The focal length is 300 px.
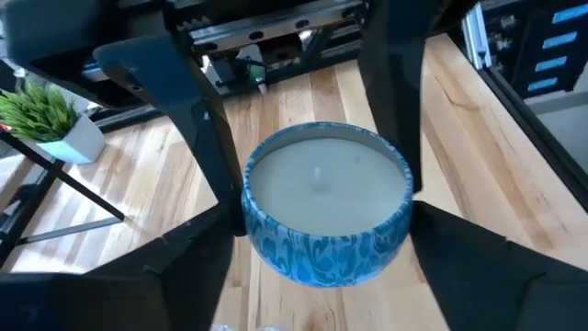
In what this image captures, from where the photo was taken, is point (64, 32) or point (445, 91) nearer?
point (64, 32)

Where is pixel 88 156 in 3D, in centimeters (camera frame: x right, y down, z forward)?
(-37.5, -2.1, 53.4)

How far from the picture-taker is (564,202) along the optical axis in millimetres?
266

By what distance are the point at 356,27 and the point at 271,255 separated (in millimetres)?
519

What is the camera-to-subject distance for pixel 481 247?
0.07 metres

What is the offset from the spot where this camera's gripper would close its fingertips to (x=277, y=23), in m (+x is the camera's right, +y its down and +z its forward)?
(-0.018, -0.079, 0.013)

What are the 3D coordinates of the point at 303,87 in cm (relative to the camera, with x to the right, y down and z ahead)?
(1.3, -13.3, 49.4)

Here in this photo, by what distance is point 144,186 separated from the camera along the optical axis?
1.513ft

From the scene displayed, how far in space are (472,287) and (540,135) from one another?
1.083 feet

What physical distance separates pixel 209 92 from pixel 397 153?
7.7cm

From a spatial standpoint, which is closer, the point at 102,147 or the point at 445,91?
the point at 445,91

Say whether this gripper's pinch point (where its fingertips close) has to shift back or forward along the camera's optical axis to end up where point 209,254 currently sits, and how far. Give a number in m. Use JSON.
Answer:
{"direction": "back", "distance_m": 0.028}

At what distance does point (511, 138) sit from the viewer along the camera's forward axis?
32.3 cm

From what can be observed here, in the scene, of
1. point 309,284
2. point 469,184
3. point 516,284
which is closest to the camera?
point 516,284

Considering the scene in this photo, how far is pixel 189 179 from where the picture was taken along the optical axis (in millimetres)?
439

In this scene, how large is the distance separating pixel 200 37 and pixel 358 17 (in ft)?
0.23

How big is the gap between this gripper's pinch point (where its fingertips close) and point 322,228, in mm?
20

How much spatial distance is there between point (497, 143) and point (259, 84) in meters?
0.36

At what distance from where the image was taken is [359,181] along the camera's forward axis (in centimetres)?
10.5

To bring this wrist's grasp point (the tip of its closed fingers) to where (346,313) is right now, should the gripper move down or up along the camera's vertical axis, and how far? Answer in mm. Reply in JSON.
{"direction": "down", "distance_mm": 110}

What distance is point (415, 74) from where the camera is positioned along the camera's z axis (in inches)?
4.16

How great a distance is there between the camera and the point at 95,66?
0.12 meters

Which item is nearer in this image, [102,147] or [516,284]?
[516,284]

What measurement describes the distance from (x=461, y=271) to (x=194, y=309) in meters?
0.07

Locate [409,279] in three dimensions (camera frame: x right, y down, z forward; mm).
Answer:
(102, 100, 266)

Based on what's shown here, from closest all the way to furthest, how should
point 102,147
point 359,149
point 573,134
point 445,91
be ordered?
point 359,149 → point 445,91 → point 102,147 → point 573,134

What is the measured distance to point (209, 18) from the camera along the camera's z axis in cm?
11.8
